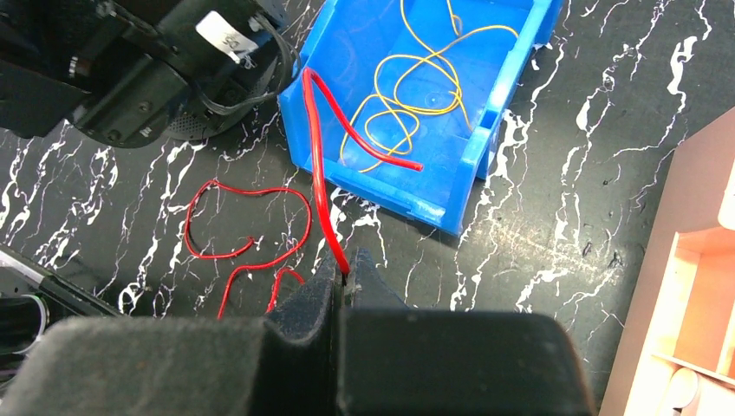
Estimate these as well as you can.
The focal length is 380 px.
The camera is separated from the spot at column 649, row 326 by 25 centimetres.
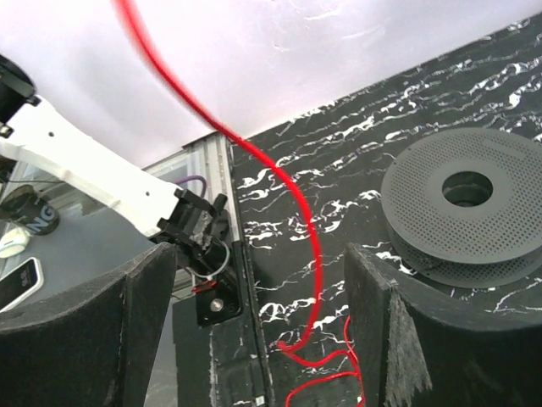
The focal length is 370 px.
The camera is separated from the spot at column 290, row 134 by 71 centimetres.
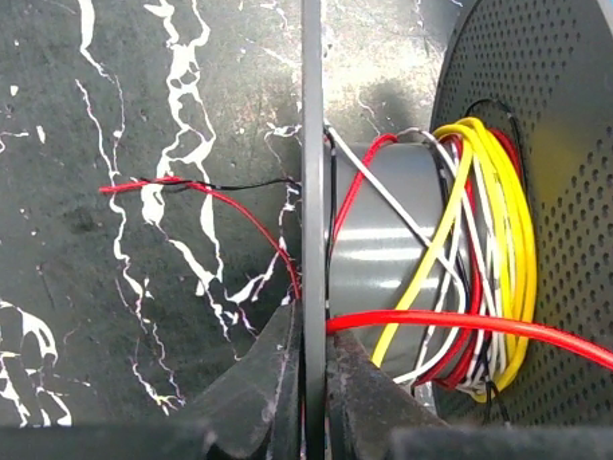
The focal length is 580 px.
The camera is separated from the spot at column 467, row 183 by 16 centimetres.
